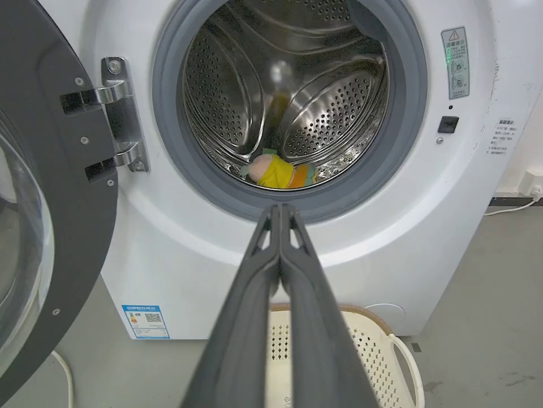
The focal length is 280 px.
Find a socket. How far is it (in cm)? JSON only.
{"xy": [537, 177], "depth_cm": 99.1}
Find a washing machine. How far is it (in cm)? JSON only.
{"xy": [436, 74], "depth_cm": 32.8}
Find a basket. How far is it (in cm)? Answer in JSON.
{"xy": [376, 340], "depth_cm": 48.8}
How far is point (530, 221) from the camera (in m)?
1.006
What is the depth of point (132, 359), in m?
0.557
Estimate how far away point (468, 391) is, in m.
0.524
